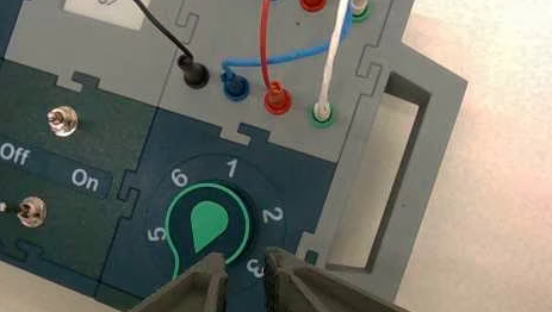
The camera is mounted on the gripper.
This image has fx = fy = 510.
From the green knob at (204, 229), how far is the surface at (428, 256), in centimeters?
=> About 15 centimeters
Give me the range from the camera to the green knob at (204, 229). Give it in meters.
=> About 0.24 meters
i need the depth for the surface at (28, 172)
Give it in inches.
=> About 11 inches
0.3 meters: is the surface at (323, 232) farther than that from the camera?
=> No
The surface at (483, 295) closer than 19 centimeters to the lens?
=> No
